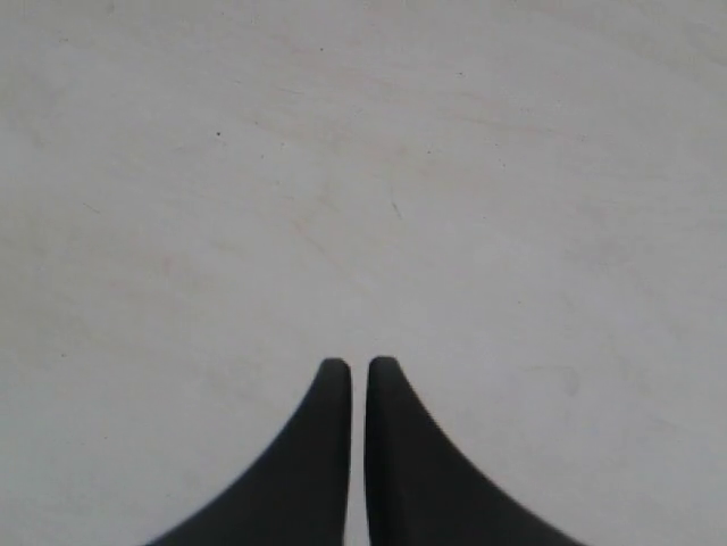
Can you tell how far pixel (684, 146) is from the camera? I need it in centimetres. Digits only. 24.6
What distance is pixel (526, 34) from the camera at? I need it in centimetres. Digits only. 25.6
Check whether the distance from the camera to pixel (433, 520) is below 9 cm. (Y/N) Y.
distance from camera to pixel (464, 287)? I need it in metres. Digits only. 0.263
